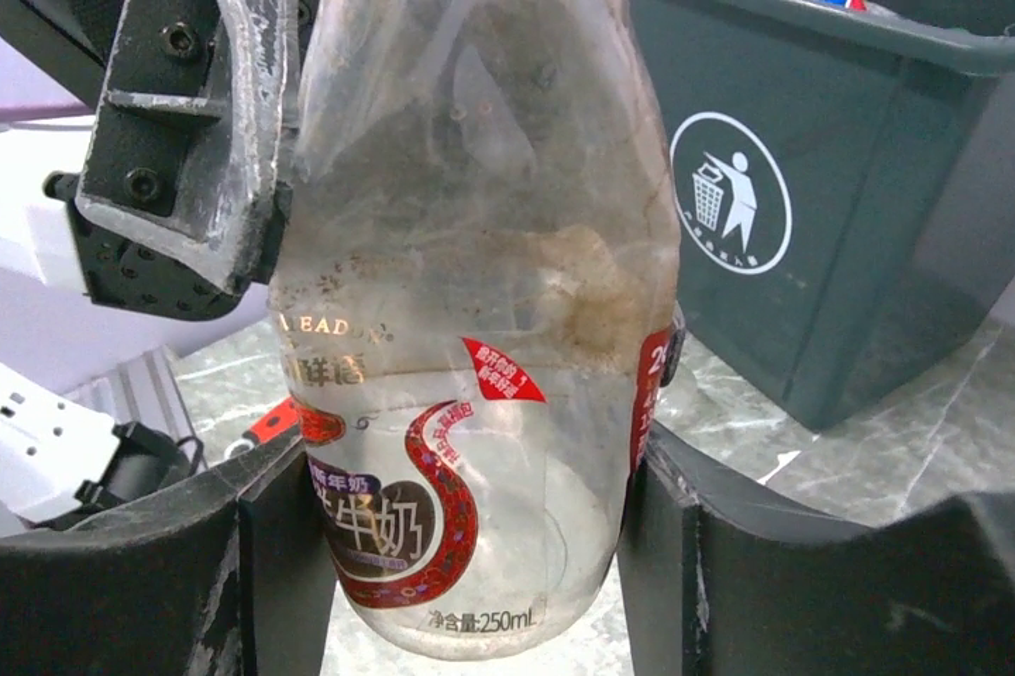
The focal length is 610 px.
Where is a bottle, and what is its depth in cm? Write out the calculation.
Position in the image: (474, 282)
Endpoints: (278, 330), (667, 330)
Size in the image = 667 - 278 = 389 px
Real size: about 5.7 cm
Depth = focal length * real size / size in the image = 610 * 5.7 / 389 = 8.9 cm
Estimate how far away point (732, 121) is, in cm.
43.0
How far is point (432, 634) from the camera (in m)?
0.104
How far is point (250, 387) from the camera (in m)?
0.650
